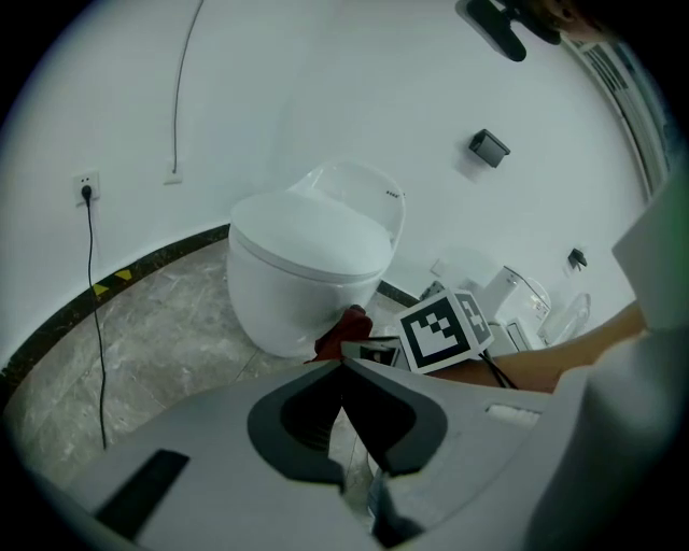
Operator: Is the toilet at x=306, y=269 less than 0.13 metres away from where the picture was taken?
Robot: Nope.
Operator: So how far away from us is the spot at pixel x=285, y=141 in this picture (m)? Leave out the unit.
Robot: 0.776
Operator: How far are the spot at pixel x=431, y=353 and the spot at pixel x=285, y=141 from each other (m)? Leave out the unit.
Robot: 1.167
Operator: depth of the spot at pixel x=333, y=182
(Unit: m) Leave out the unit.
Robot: 0.570
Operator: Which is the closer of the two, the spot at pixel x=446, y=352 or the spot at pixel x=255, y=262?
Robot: spot at pixel x=446, y=352
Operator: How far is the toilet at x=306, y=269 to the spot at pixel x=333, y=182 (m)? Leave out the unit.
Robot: 0.493
